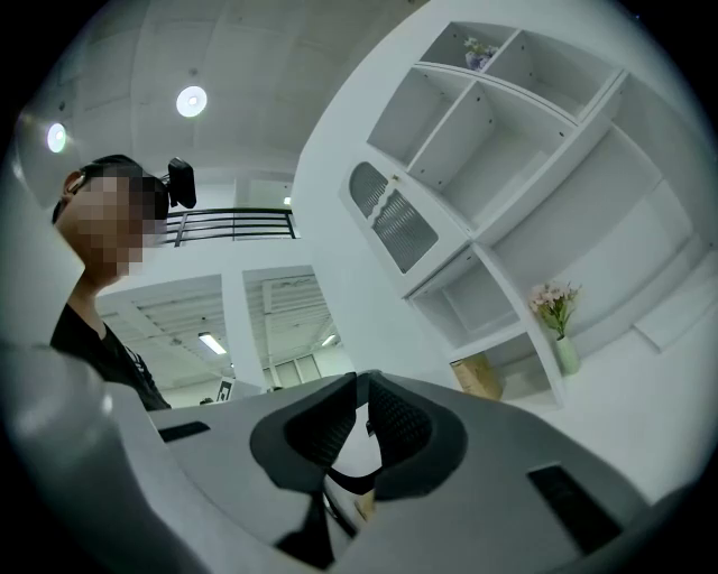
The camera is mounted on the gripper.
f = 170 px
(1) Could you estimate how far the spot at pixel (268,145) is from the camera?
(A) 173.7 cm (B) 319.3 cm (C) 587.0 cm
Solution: B
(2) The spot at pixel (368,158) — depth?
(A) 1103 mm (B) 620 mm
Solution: B
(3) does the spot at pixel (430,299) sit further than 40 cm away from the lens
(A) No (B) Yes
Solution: B
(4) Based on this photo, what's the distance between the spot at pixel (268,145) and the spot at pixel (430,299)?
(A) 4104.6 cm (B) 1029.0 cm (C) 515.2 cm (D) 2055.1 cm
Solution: C
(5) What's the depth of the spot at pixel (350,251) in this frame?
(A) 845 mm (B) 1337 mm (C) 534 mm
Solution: B
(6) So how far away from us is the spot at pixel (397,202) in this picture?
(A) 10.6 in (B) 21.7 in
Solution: B
